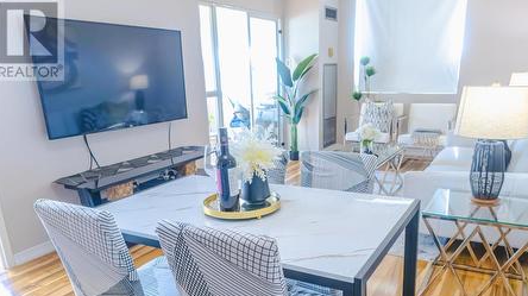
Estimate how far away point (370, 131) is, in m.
3.644
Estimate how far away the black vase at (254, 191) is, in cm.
168.8
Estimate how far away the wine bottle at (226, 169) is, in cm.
162.9
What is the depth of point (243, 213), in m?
1.644
